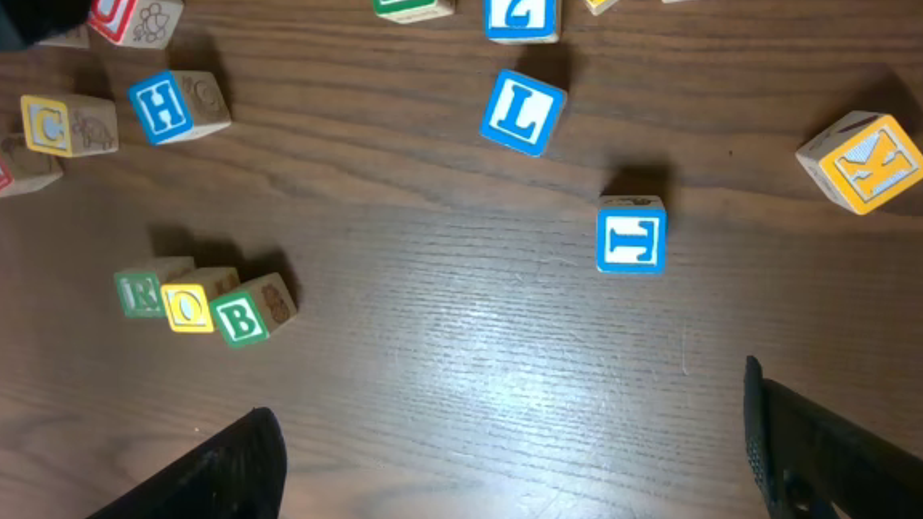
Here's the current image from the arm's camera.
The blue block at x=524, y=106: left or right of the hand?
With respect to the fingers, the blue block at x=524, y=106 is located on the right.

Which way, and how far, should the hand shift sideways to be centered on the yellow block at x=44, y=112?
Centering the tool tip on the yellow block at x=44, y=112 calls for a sideways translation of 25 centimetres left.

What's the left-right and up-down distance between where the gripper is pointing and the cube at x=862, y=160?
Getting the TCP in line with the cube at x=862, y=160 takes 15 centimetres right and 2 centimetres up.

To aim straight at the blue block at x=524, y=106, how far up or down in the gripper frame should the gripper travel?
Relative to where the jaws point in the wrist view, the blue block at x=524, y=106 is 3 centimetres up.

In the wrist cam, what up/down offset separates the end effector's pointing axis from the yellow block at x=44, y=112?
Seen from the wrist camera, the yellow block at x=44, y=112 sits off the gripper axis vertically, at 2 centimetres up.

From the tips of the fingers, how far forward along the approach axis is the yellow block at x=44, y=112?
Along the tool axis, the yellow block at x=44, y=112 sits beyond the tool tip by 21 centimetres.

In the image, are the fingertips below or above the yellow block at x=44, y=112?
In the image, the fingertips are below the yellow block at x=44, y=112.

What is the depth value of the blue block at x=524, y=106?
From where the picture was taken, the blue block at x=524, y=106 is about 23 centimetres away.

